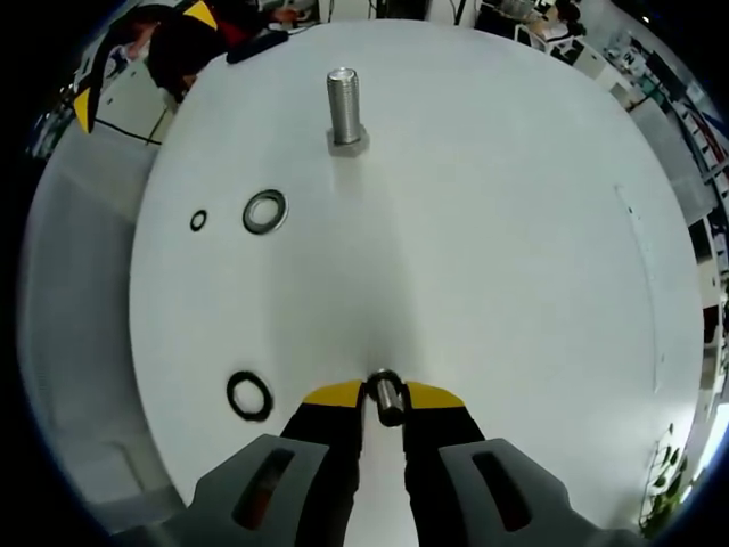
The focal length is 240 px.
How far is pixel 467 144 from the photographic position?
0.564 feet

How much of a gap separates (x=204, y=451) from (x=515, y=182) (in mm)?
328

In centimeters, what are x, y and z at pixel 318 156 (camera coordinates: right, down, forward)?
(-4.1, -9.3, 16.5)

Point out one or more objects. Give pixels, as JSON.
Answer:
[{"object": "small bolt", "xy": [386, 393]}]

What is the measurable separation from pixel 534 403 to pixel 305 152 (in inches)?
10.06

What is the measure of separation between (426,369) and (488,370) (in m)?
0.042

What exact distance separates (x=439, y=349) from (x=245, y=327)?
12.1 centimetres

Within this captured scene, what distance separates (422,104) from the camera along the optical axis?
0.599 ft

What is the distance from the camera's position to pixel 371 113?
0.177m

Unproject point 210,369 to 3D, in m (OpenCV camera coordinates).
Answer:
(-0.110, 0.061, 0.129)

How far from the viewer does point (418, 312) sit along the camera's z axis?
0.141m

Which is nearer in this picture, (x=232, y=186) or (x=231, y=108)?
(x=232, y=186)

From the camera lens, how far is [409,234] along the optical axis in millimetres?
151

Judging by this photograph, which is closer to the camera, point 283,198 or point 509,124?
point 283,198

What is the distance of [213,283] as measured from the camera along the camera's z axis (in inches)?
5.59

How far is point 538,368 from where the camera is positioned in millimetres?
133

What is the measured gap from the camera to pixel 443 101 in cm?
18.5

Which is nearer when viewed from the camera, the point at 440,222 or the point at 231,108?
the point at 440,222
